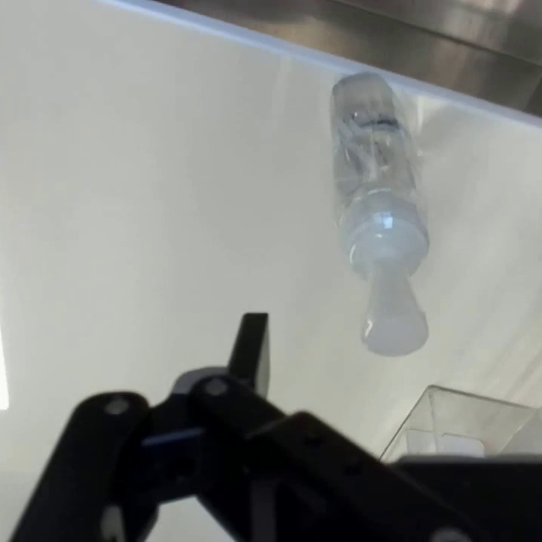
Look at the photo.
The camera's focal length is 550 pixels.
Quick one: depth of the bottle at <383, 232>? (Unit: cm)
24.3
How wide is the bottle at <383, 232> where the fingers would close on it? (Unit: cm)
3.8
